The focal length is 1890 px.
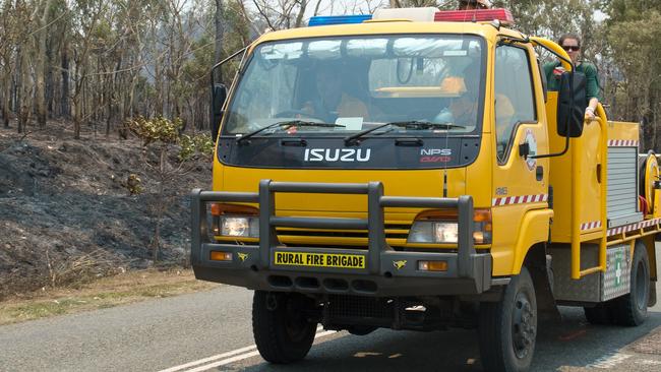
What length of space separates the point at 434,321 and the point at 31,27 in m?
48.9

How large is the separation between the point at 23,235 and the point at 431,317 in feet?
57.0

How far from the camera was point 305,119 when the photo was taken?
13.0m

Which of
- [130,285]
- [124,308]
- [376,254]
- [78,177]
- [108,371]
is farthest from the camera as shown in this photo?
[78,177]

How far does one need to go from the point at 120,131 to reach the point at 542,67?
1919 inches

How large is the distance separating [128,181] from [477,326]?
28.9 metres

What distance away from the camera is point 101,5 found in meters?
79.4

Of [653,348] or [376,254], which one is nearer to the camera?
[376,254]

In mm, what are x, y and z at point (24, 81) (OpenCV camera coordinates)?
(-10921, -3725, 67377)

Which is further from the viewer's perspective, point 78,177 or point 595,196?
point 78,177

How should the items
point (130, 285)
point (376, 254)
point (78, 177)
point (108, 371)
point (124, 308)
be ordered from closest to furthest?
point (376, 254)
point (108, 371)
point (124, 308)
point (130, 285)
point (78, 177)

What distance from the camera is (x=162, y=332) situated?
1714cm

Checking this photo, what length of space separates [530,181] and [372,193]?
193 cm

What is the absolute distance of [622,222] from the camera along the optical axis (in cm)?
1674

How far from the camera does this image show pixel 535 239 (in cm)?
1313

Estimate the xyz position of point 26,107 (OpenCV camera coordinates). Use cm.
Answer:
(-928, -241, 5761)

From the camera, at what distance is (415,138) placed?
39.5ft

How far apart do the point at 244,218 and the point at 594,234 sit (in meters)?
3.76

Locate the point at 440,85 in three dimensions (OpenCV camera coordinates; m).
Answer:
(0.74, -0.67, 12.61)

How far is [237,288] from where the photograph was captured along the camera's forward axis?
933 inches

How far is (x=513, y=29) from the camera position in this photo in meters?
14.2

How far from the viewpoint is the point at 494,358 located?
41.6 feet

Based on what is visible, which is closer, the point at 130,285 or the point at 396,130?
the point at 396,130
